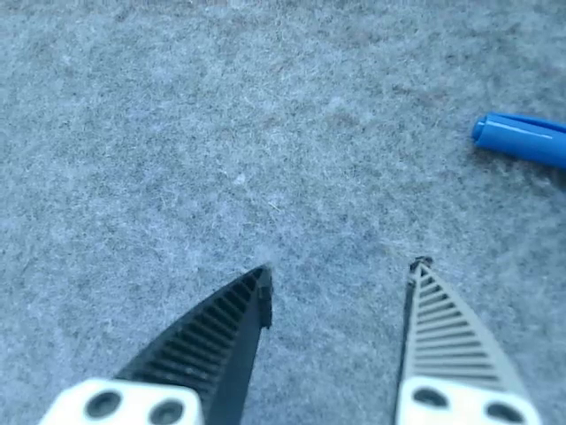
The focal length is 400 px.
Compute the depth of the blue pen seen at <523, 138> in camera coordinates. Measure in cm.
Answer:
13.7
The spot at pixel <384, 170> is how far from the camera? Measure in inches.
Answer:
6.1
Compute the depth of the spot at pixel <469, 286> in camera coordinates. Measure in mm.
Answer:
142
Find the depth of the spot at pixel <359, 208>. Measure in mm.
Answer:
155
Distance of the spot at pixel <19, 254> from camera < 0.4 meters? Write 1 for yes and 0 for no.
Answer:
1
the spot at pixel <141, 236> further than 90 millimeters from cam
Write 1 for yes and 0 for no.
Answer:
1
